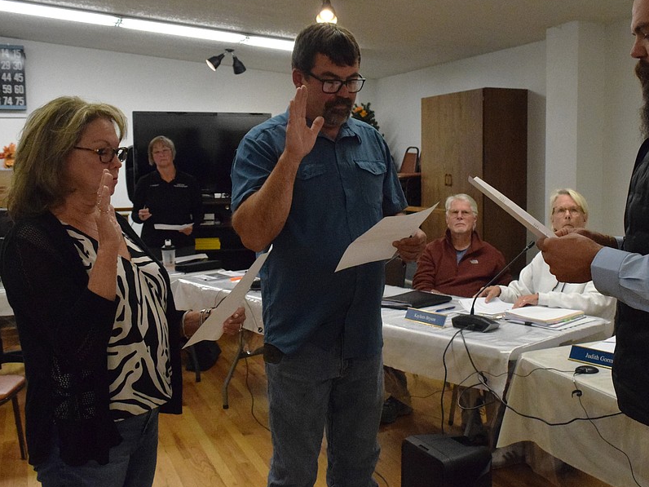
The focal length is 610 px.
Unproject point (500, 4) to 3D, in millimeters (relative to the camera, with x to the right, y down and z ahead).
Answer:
(1400, -1906, 4739)

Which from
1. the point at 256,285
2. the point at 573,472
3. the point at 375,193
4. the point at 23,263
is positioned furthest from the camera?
the point at 256,285

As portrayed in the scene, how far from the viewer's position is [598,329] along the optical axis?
2.54m

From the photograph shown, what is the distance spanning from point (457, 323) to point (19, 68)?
7.13 metres

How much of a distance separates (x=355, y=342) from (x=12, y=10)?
5.84 metres

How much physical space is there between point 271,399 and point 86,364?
0.51 meters

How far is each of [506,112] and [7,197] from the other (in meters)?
5.33

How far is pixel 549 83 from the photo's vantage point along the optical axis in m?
5.38

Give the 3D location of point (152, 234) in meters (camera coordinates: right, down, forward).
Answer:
(-1.36, -0.07, 5.02)

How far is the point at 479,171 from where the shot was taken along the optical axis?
5.97 m

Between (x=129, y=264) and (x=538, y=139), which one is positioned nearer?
(x=129, y=264)

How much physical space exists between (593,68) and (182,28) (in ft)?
13.1

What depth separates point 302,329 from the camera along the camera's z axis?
160cm

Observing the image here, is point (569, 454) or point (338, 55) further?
point (569, 454)

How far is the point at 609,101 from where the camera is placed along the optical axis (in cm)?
517

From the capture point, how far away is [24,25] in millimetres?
6989

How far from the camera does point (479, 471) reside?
188cm

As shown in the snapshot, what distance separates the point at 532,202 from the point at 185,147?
3814 mm

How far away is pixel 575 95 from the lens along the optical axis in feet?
16.8

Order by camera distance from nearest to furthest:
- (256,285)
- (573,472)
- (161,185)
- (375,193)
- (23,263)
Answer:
(23,263) → (375,193) → (573,472) → (256,285) → (161,185)

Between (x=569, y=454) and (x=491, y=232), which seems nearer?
(x=569, y=454)

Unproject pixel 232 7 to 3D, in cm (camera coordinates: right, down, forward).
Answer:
(-79, -205, 538)

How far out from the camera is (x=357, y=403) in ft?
5.58
